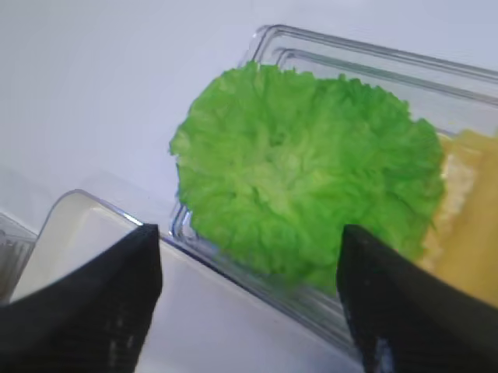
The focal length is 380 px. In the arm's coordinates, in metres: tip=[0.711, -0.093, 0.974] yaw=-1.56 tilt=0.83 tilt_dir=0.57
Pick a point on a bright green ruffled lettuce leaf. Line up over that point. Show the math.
Bright green ruffled lettuce leaf: at (289, 155)
Where the gripper would land: (353, 271)
Offset right in the image ≈ -0.020 m
Offset up in the image ≈ 0.062 m
Image right, in the arm's axes = (cos(yaw), sin(yaw)) = (cos(-1.56), sin(-1.56)) = (0.011, -1.000)
Image up, in the arm's axes = (-sin(yaw), cos(yaw)) = (1.000, 0.011)
Move = offset right × image right + offset up × image up = -0.020 × (0.011, -1.000) + 0.062 × (1.000, 0.011) = (0.062, 0.021) m
New position = tip + move = (0.711, -0.093) + (0.062, 0.021) = (0.773, -0.072) m
Length of the move = √(0.062² + 0.021²) = 0.065 m
Lined up to begin with (within 0.02 m)? 0.065 ≥ 0.02, so no
